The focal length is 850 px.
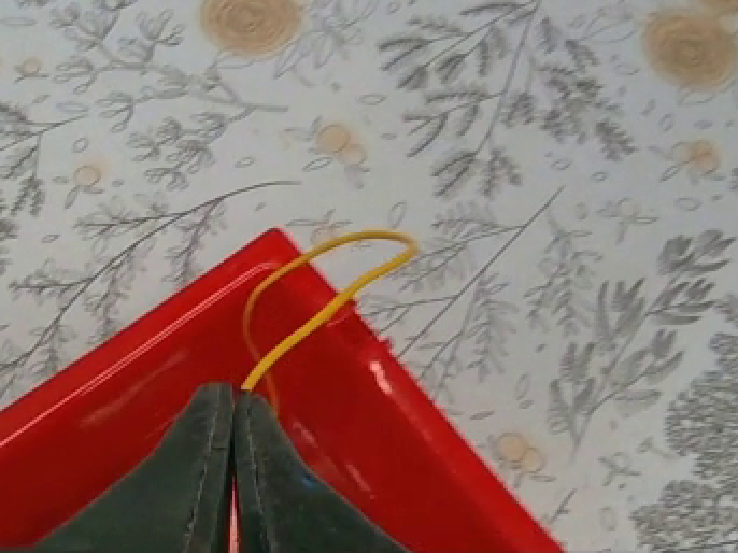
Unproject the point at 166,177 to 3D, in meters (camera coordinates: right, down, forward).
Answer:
(-0.075, -0.037, 0.306)

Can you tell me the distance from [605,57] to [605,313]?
11.4 centimetres

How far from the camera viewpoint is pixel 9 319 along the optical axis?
0.274m

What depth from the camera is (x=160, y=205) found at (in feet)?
0.988

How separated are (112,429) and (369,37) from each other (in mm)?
204

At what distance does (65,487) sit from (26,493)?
0.015 metres

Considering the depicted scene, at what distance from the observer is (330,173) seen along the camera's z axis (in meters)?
0.319

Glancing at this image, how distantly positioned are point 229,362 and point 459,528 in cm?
7.4

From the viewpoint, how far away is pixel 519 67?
354 millimetres

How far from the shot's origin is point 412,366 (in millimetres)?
293

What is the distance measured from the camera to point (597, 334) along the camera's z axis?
311mm

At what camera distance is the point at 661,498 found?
291 mm

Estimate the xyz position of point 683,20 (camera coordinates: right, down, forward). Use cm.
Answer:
(13.0, -10.7, 37.9)

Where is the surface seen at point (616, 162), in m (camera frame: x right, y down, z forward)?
(0.093, -0.043, 0.343)

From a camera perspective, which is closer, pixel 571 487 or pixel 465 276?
pixel 571 487

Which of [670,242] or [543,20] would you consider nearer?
[670,242]

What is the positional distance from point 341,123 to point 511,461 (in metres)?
0.139

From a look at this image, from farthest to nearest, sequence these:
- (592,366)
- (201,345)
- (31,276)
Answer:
(592,366) > (31,276) > (201,345)

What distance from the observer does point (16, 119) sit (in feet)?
1.001

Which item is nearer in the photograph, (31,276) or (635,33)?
(31,276)

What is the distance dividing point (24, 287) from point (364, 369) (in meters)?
0.139

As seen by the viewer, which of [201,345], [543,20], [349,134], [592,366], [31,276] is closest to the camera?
[201,345]

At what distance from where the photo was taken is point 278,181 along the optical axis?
313 mm
